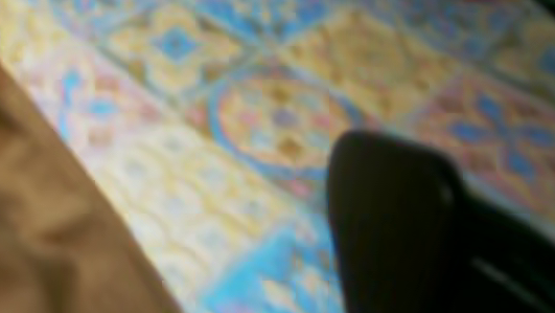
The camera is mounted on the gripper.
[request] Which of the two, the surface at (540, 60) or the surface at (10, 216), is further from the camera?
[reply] the surface at (540, 60)
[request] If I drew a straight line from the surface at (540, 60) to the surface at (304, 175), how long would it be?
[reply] 0.204 metres
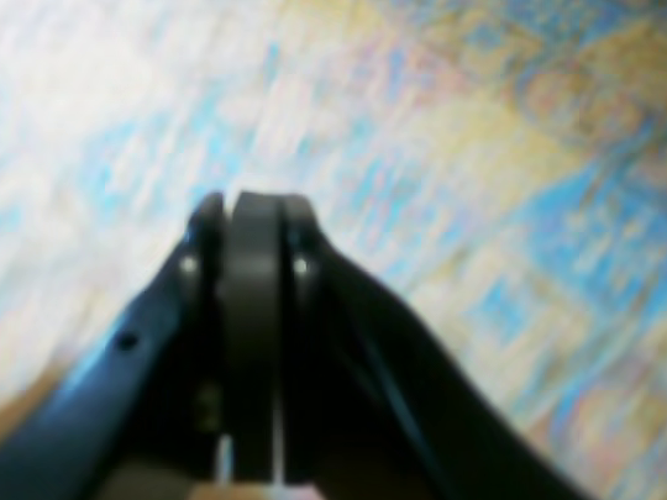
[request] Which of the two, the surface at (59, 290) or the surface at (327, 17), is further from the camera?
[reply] the surface at (327, 17)
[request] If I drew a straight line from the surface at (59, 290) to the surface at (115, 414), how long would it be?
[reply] 0.230 metres
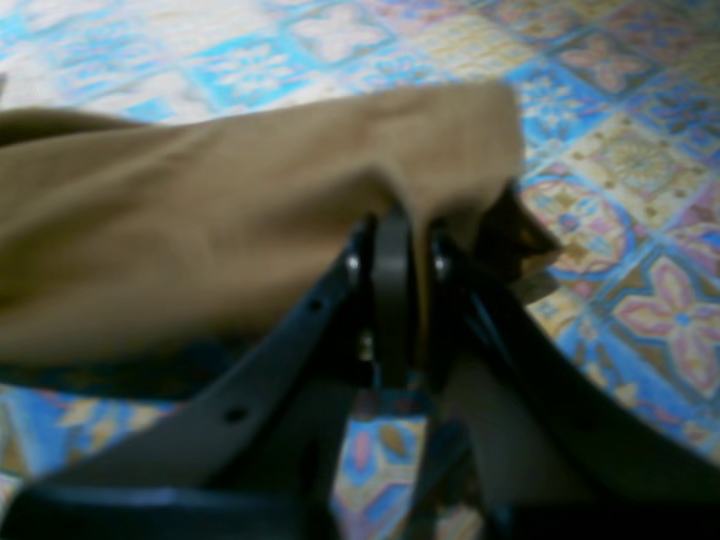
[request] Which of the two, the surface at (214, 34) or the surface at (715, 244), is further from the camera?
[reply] the surface at (214, 34)
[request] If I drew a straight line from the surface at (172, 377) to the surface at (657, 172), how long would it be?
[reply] 0.347 metres
